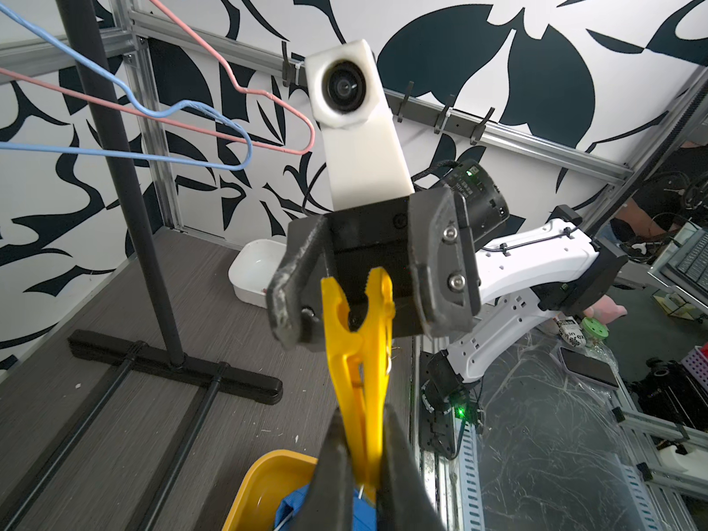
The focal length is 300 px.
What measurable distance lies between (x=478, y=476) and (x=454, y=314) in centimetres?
59.8

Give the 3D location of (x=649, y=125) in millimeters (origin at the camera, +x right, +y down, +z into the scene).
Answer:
(555, -248, 537)

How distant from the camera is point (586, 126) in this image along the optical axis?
556mm

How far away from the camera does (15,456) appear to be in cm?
45.1

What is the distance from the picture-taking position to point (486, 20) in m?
0.486

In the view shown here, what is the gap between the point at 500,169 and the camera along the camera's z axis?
632mm

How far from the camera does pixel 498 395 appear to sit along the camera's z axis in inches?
27.17

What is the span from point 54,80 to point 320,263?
0.640 m

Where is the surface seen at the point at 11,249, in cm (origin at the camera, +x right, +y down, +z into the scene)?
(-55.2, -2.5, 48.9)

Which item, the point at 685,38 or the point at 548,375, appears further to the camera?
the point at 548,375

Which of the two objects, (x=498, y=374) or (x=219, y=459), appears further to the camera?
(x=498, y=374)

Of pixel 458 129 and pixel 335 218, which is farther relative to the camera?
pixel 458 129

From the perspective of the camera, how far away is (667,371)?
1.128 meters

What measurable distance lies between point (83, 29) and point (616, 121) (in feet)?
2.548

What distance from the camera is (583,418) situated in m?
0.696

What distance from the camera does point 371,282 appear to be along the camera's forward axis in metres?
0.100

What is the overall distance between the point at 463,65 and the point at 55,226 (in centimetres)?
79.3
